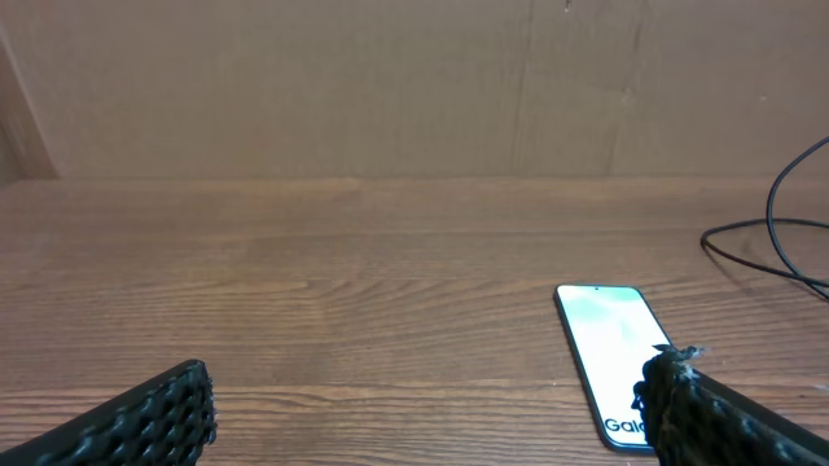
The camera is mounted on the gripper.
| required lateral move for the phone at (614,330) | Right |
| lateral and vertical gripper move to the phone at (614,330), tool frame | Right 15.8 centimetres, down 14.4 centimetres |
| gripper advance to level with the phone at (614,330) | 19.5 centimetres |
